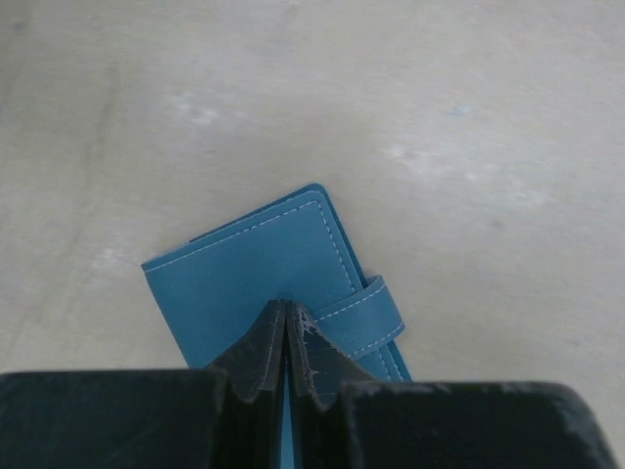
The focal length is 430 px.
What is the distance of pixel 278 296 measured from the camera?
155mm

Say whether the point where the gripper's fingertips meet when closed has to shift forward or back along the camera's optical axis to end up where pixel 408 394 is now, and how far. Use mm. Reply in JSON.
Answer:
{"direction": "back", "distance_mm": 115}

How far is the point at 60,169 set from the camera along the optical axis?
168 mm

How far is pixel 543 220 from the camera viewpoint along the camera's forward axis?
6.29 inches

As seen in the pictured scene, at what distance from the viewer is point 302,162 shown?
0.16 metres

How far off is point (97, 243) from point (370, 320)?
4.56 inches

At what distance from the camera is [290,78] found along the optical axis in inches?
6.19

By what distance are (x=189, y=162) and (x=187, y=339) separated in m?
0.07

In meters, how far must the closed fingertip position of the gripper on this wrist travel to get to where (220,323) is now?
0.03

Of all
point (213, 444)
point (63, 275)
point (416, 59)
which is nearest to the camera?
point (213, 444)

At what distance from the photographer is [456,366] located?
0.561 feet

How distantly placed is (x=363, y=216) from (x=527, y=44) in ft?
0.27

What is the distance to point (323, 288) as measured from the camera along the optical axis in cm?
15.5

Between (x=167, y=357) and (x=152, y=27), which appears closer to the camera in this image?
(x=152, y=27)

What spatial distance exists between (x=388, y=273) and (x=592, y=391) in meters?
0.09

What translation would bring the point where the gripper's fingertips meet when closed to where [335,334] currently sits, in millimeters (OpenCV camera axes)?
(17, 8, 7)

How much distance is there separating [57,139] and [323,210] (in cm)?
11.2

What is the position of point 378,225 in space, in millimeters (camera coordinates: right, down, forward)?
(25, -3, 164)

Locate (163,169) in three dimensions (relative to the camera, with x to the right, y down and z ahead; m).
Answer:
(-0.059, -0.026, 0.166)

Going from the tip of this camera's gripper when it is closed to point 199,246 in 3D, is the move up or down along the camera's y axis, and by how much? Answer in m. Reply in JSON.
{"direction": "up", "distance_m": 0.024}

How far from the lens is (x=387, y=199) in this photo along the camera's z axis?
162 millimetres

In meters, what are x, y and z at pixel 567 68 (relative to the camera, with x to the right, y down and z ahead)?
(0.088, -0.057, 0.151)

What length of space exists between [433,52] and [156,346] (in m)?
0.16

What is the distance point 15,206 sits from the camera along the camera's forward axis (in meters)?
0.17

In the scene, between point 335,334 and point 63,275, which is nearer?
point 335,334

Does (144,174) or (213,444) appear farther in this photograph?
(144,174)

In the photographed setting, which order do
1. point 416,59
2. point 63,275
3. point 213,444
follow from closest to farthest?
1. point 213,444
2. point 416,59
3. point 63,275
